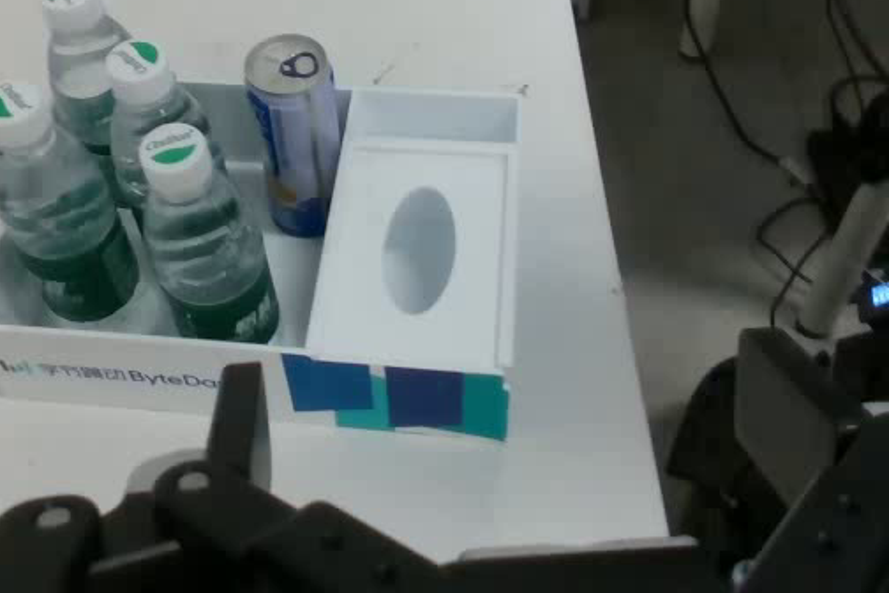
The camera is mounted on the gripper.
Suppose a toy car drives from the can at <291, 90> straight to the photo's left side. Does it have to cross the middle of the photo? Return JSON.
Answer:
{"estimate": "no"}
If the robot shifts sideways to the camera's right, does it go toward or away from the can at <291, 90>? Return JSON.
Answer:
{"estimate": "away from"}
